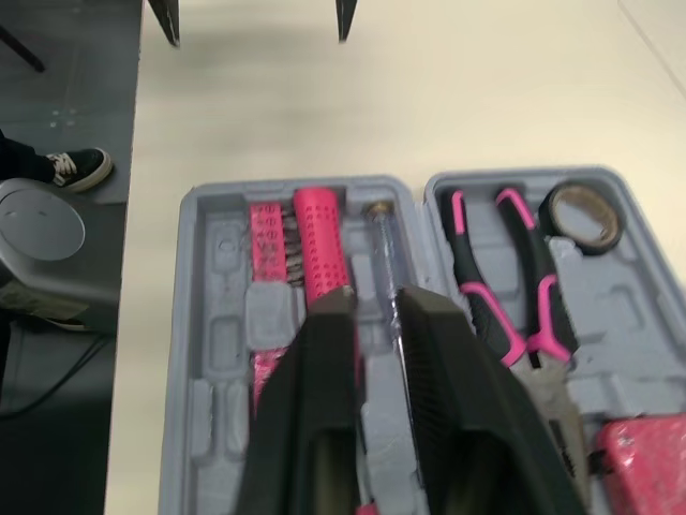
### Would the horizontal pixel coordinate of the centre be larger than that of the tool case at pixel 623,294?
No

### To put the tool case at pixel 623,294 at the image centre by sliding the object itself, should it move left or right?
Left

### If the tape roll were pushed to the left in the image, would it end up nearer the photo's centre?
Yes

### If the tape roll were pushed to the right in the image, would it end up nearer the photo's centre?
No

